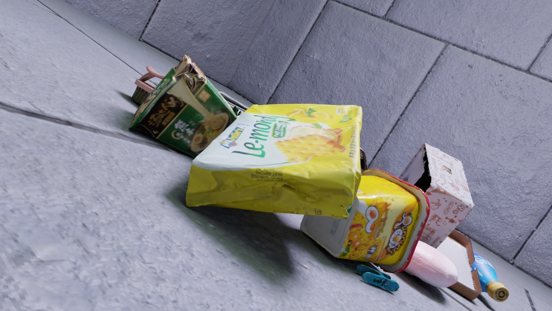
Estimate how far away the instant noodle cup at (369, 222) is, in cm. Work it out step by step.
Edges: (303, 216), (410, 262)
Physical size: about 14.5 cm
Size in the image = sqrt((410 - 303)^2 + (262 - 216)^2) = 116 px
Focal length: about 400 px
Depth = focal length * physical size / size in the image = 400 * 14.5 / 116 = 50.0 cm
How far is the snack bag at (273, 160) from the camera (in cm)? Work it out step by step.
Edges: (191, 162), (360, 175)
Physical size: about 19.2 cm
Size in the image = sqrt((360 - 191)^2 + (175 - 162)^2) = 169 px
Depth = focal length * physical size / size in the image = 400 * 19.2 / 169 = 45.4 cm
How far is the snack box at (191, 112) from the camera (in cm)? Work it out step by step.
Edges: (129, 128), (195, 63)
Physical size: about 12.9 cm
Size in the image = sqrt((195 - 129)^2 + (128 - 63)^2) = 93 px
Depth = focal length * physical size / size in the image = 400 * 12.9 / 93 = 55.5 cm
